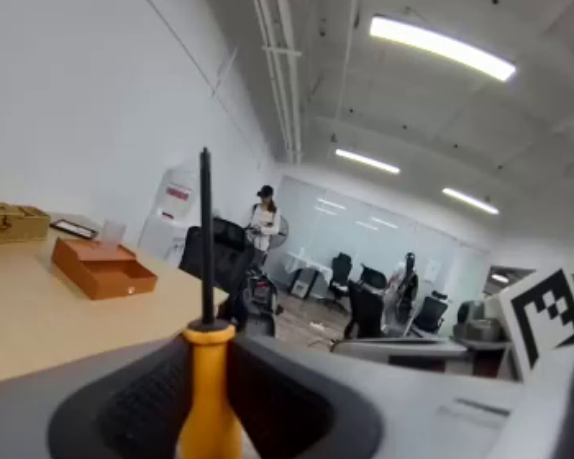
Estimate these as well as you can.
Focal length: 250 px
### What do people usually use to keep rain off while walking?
An umbrella.

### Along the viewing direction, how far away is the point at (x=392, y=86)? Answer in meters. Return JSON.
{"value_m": 3.59}

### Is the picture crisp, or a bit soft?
A bit soft and blurry.

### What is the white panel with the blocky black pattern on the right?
It looks like a printed square marker, the kind cameras use for tracking.

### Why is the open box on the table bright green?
It isn't green; the open box on the table is orange-brown.

